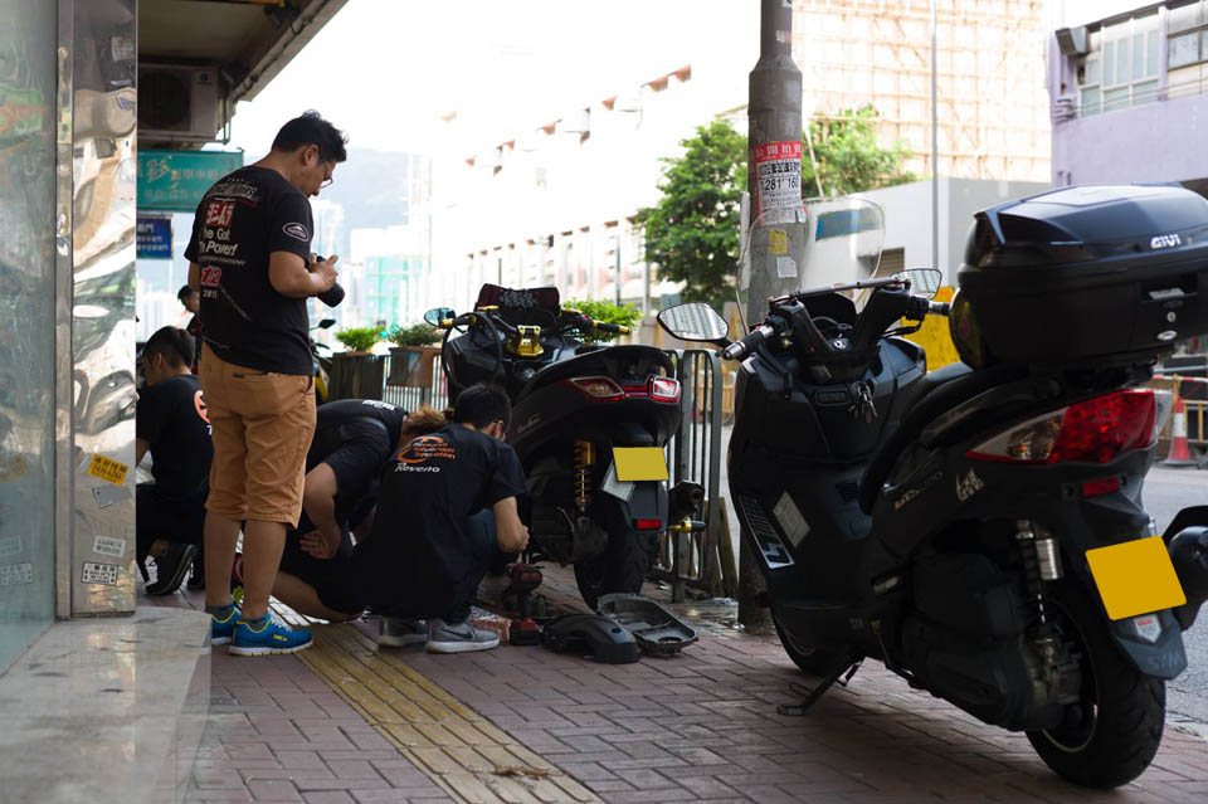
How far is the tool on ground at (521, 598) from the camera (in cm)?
654.7
